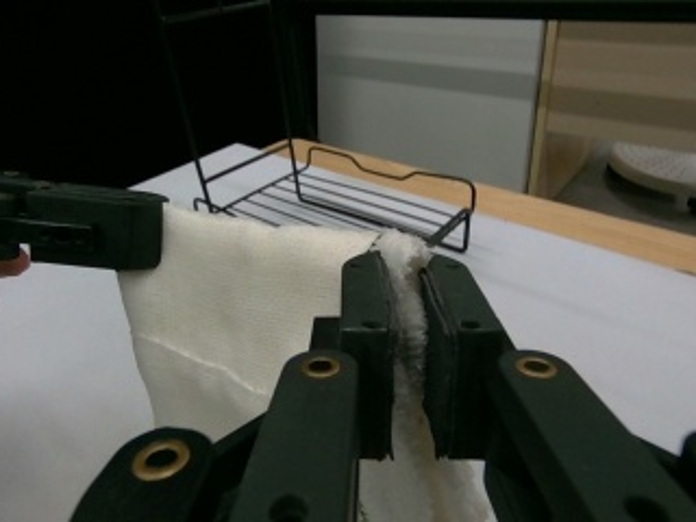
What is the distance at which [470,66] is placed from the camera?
1427 mm

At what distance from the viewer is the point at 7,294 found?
1.346ft

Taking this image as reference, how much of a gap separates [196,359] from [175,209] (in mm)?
53

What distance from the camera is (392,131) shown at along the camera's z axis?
1730 mm

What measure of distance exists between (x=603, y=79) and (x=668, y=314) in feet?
3.810

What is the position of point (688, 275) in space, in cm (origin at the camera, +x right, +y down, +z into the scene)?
(27.4, 1.1, 37.0)

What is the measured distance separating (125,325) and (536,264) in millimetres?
323

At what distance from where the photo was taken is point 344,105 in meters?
1.827

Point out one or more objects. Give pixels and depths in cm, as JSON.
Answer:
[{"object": "cloth", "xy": [249, 303], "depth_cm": 14.9}]

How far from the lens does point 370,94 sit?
5.625ft

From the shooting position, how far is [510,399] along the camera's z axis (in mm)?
64

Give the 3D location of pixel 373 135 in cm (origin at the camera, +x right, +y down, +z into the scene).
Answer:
(9.6, -47.8, 180.5)

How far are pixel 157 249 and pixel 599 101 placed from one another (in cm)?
140.8

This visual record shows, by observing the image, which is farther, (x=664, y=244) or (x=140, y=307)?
(x=664, y=244)

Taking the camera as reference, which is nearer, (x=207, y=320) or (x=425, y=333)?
(x=425, y=333)

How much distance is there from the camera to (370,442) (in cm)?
7.9

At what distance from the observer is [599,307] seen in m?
0.328

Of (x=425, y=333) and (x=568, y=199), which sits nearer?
(x=425, y=333)
